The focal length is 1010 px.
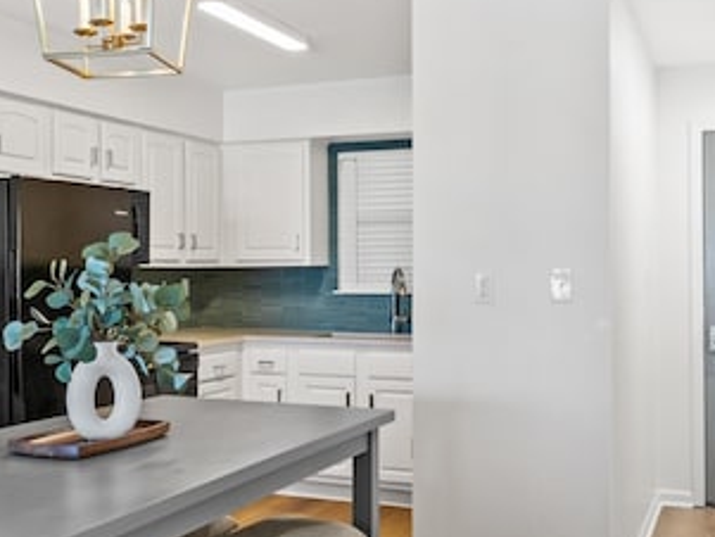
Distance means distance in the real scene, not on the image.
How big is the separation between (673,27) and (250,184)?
2.60 metres

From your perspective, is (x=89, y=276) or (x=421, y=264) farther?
(x=421, y=264)

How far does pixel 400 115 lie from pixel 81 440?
3.82 meters

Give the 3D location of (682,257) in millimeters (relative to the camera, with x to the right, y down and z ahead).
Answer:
(1711, -57, 5456)

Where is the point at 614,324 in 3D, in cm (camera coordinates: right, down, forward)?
(90, 20, 364)

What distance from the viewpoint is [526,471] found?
366 cm

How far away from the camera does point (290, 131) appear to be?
235 inches

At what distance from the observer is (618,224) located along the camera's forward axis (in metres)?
3.80

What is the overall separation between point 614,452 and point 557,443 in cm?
20

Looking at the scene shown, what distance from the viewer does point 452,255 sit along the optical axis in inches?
149

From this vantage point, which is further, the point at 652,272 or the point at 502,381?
the point at 652,272

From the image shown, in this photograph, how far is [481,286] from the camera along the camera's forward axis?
372 centimetres

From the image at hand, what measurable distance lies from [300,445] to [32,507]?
0.72 m

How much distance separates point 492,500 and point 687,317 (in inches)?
88.1

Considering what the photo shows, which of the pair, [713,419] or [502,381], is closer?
[502,381]

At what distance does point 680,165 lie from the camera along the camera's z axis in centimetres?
549

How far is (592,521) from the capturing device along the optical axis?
11.7 ft

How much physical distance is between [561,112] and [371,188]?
2.69m

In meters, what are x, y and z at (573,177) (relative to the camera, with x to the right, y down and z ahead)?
(0.75, -0.32, 3.59)

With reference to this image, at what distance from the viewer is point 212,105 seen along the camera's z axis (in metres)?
5.99

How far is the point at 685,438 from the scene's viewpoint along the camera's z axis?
5.48 metres

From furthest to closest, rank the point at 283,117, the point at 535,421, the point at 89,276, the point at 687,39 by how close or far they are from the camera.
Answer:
the point at 283,117 → the point at 687,39 → the point at 535,421 → the point at 89,276

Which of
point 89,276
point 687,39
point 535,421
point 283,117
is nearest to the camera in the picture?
point 89,276
